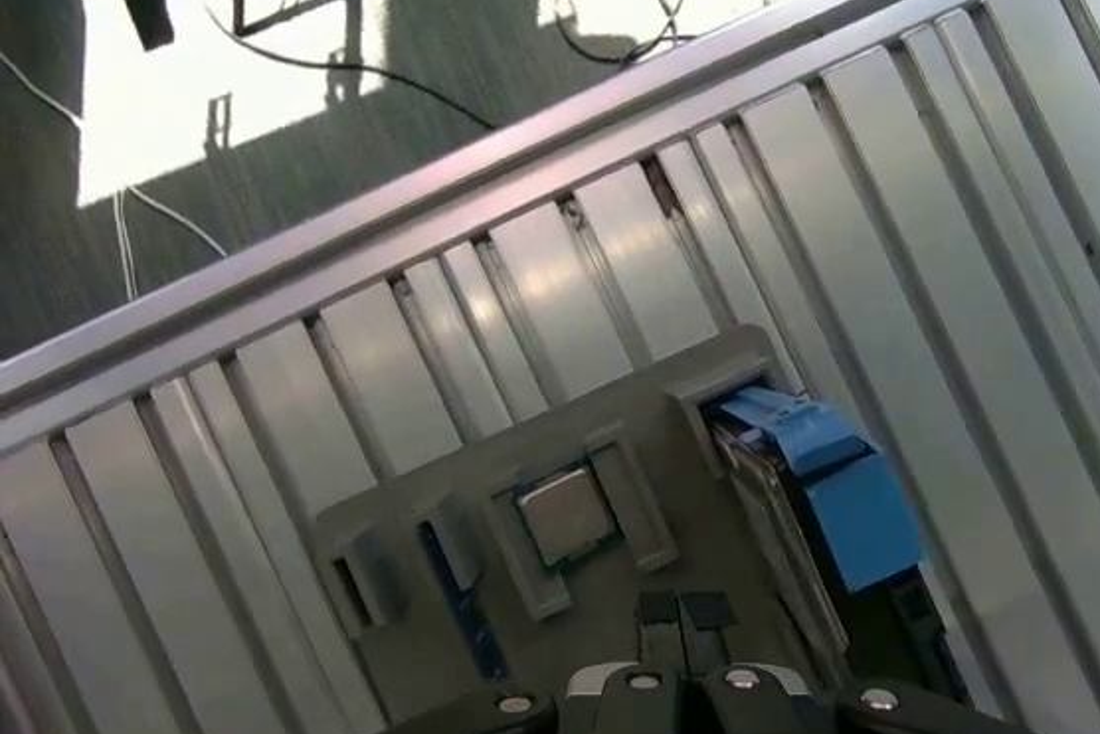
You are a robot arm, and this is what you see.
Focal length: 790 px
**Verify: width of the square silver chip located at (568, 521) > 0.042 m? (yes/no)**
no

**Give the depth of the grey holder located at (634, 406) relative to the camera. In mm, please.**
Estimated at 327 mm.

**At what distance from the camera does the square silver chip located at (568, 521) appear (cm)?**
Estimated at 31.7 cm.

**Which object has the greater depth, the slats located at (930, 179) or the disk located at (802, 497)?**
The slats.

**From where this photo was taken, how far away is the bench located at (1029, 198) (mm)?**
Somewhere near 343 mm.

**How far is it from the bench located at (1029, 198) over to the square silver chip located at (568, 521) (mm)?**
Estimated: 243 mm.

